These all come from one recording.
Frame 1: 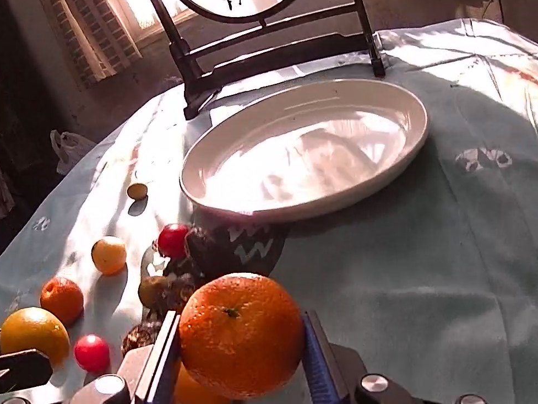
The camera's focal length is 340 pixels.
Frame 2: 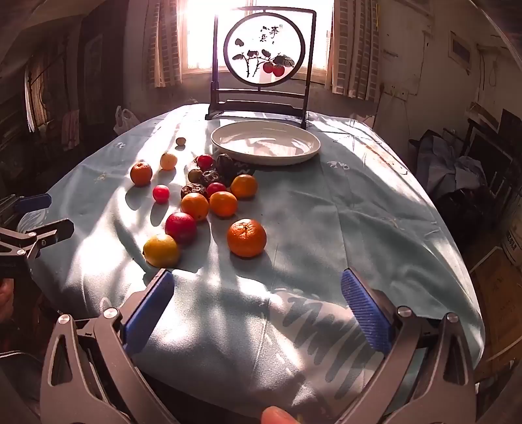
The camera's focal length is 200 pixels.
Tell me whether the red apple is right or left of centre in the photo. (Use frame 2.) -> left
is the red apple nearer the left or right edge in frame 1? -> left
